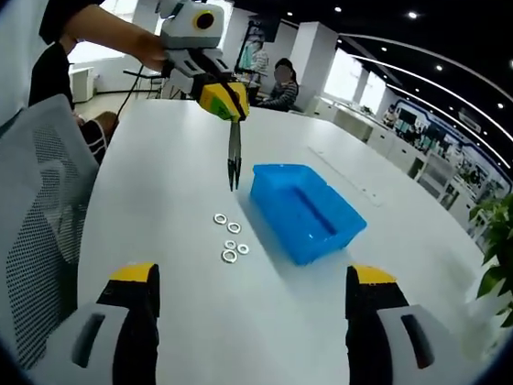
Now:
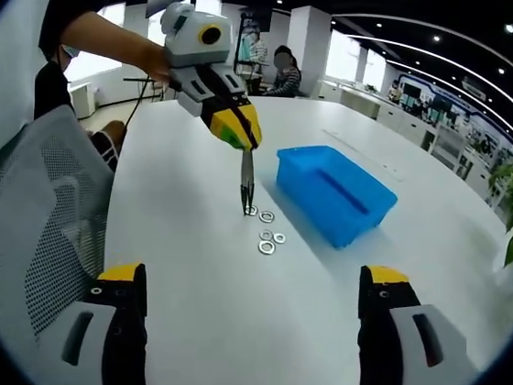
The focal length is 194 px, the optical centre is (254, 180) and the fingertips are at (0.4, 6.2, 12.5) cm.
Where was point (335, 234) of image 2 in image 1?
[299, 251]
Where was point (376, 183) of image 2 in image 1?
[347, 207]
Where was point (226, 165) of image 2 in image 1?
[206, 171]
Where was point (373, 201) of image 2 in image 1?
[342, 223]
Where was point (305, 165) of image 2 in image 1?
[280, 182]
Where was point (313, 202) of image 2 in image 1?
[281, 219]
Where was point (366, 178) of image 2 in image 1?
[338, 201]
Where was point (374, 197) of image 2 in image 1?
[343, 220]
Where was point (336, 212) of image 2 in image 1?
[301, 231]
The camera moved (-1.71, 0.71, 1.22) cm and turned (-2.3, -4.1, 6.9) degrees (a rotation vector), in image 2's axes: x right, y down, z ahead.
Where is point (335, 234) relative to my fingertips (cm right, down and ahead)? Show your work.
Match in image 1: (299, 251)
Lens distortion: too large to triangulate
Estimated depth ≈ 21.0 cm
Right of the camera ≈ 9.7 cm
Down from the camera ≈ 6.4 cm
Offset = (right, down, depth) - fingertips = (9.7, 6.4, 21.0) - (0.4, 6.2, 12.5) = (9.3, 0.2, 8.5) cm
If I closed now, would that point be between the fingertips? no
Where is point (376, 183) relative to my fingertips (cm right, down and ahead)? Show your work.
Match in image 1: (347, 207)
Lens distortion: too large to triangulate
Estimated depth ≈ 25.7 cm
Right of the camera ≈ 18.8 cm
Down from the camera ≈ 0.5 cm
Offset = (right, down, depth) - fingertips = (18.8, 0.5, 25.7) - (0.4, 6.2, 12.5) = (18.4, -5.7, 13.2) cm
If I closed now, would that point be between the fingertips? no
